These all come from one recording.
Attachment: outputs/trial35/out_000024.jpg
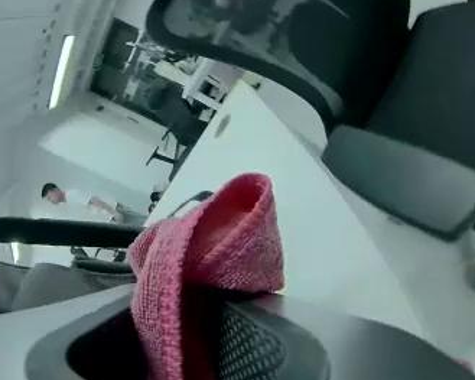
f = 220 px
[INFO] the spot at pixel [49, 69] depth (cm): 232
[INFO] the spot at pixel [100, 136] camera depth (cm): 344
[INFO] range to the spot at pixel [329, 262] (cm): 15
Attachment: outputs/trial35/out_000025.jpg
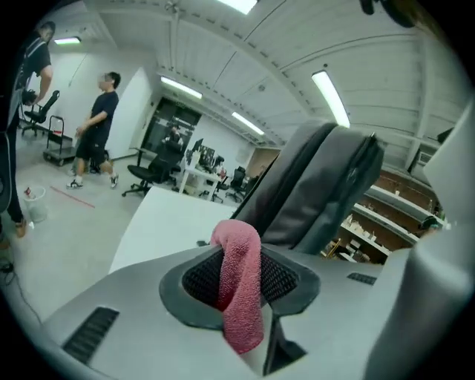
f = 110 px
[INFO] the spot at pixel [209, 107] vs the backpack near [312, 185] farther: spot at pixel [209, 107]
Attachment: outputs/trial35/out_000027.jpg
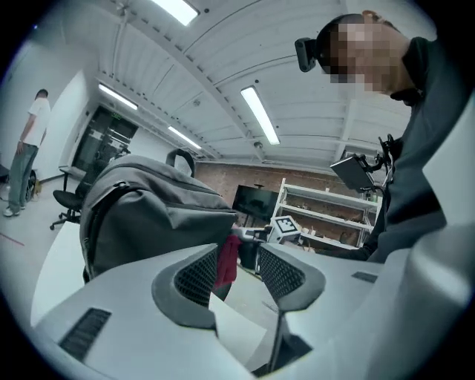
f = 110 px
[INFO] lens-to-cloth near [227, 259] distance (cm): 26
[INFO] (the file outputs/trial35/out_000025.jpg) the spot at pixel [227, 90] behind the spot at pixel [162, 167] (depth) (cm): 82
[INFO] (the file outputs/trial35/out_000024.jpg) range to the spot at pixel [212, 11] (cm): 39
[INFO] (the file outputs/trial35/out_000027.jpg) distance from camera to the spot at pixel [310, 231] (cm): 200
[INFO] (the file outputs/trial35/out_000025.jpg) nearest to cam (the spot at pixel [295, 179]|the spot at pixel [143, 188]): spot at pixel [295, 179]
